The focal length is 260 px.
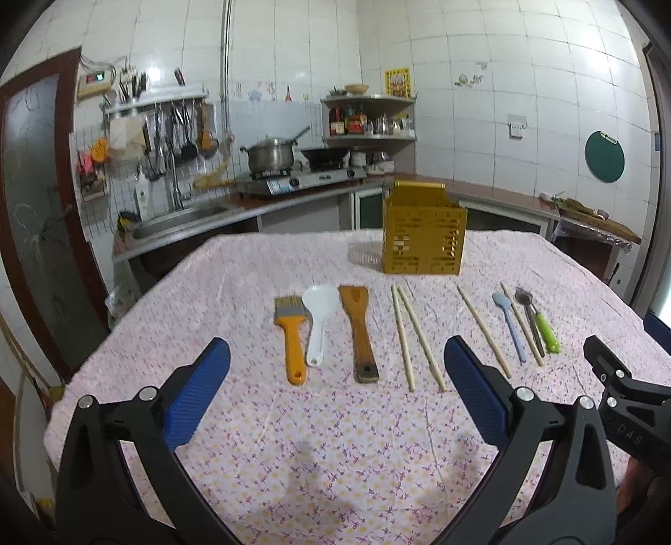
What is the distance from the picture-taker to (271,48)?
127.8cm

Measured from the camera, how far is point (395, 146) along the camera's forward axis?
2.016 meters

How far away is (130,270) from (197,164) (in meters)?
0.807

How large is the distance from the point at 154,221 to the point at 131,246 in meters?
0.357

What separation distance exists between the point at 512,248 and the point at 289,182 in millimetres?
986

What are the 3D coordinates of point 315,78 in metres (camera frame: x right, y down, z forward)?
(-0.153, -1.472, 1.622)

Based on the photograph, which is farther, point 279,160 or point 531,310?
point 279,160

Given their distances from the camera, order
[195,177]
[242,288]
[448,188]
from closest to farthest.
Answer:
[242,288]
[195,177]
[448,188]

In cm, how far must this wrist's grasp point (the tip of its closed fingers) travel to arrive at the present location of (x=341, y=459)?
14.2

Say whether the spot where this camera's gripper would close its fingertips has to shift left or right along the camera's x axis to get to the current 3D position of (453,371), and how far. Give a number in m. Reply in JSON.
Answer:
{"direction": "right", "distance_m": 0.051}

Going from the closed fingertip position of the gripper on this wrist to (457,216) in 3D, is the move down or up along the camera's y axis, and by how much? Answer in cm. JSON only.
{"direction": "up", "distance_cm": 12.6}

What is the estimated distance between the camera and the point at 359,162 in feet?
6.633

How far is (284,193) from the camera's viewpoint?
122.9 centimetres

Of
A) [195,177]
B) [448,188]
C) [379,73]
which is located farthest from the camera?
[379,73]

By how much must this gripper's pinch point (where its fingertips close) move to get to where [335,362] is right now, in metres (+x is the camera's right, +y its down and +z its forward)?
(0.001, 0.078, 0.163)

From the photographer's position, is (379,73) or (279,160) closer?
(279,160)

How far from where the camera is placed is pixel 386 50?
1652mm

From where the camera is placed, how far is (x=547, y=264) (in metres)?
0.481

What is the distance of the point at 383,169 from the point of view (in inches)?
79.27

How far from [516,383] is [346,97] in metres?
1.999

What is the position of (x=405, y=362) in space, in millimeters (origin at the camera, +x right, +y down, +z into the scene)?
(83, 113, 285)

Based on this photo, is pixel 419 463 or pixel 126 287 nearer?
pixel 419 463

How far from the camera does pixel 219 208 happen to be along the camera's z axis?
1.110 metres

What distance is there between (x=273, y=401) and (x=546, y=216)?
1.379m

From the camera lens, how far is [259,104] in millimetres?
1403

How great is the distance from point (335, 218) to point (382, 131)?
2.918ft

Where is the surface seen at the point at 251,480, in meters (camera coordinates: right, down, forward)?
(-0.072, 0.184, 0.158)
